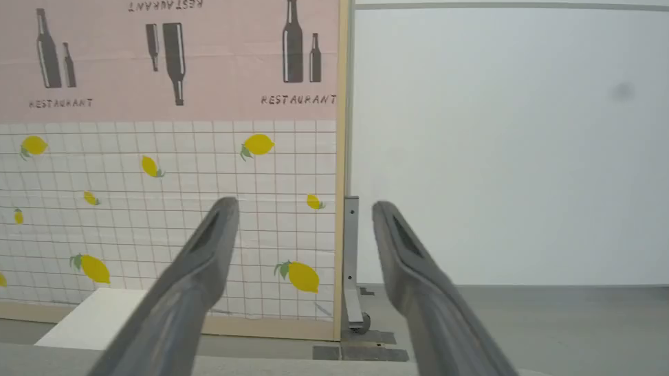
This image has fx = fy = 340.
does the plain white wall at (540, 137) sit further than 200cm away from the lens
No
What distance is the spot at (25, 2) from the camera at?
67.2cm
When you look at this photo, can you tell me which of the two, the spot at (128, 116) or the spot at (601, 303), is positioned farther away from the camera that took it?
The spot at (601, 303)
Estimate depth: the spot at (554, 262).
110.6cm
Give me the depth of the spot at (125, 298).
85.4cm
What's the front-to-back distance from the spot at (117, 97) to the spot at (562, 355), relative to the camera?
21.6cm
